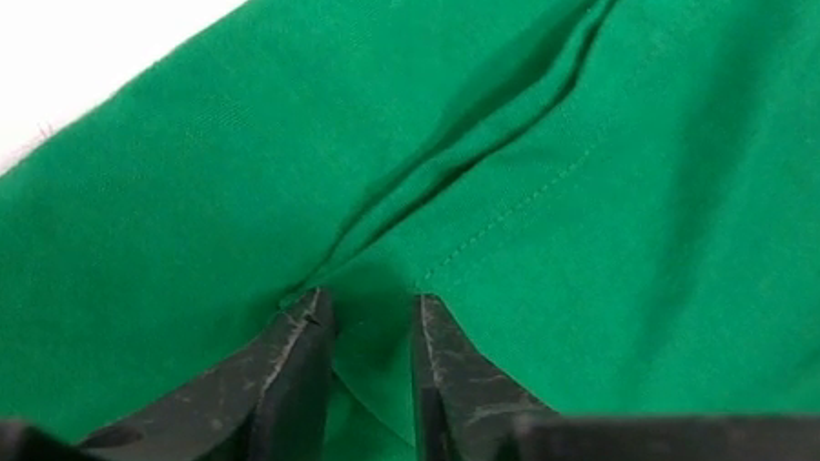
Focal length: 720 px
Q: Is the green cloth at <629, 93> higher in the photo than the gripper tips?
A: Yes
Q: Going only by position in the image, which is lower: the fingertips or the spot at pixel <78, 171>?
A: The fingertips
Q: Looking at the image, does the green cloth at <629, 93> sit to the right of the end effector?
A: Yes
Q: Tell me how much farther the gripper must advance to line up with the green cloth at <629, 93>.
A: Around 2.2 inches
